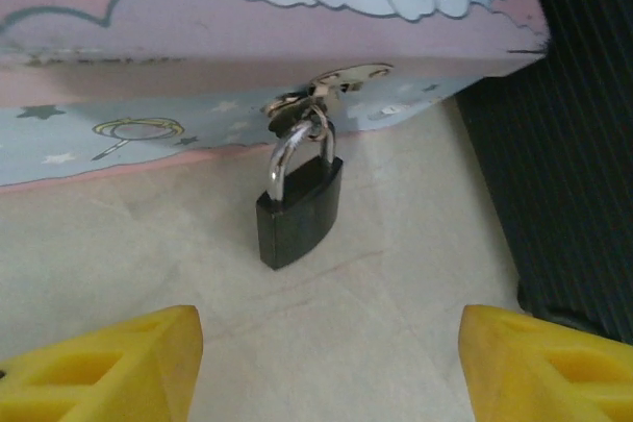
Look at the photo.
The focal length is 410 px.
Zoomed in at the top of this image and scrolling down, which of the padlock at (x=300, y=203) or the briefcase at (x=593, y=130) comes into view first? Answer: The briefcase.
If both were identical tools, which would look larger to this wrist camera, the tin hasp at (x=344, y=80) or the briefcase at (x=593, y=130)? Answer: The tin hasp.
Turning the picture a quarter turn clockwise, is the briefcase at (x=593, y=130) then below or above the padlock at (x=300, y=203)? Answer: Below.
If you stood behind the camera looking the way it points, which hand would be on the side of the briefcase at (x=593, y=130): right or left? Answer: Right.
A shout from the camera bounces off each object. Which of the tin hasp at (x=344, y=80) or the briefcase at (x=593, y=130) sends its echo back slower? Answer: The briefcase.
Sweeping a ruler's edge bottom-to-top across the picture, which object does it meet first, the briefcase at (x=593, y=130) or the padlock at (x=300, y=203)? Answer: The padlock.
